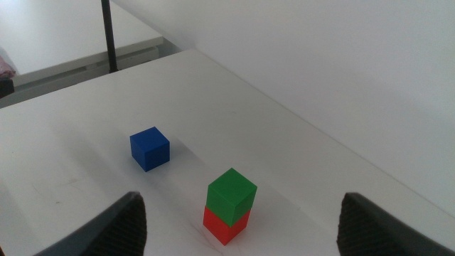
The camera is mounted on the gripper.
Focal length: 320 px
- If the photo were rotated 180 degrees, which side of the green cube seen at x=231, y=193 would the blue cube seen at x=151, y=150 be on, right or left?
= right
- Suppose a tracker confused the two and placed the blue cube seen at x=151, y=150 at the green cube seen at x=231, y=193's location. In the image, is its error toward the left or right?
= right
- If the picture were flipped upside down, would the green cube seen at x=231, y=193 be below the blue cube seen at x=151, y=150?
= no
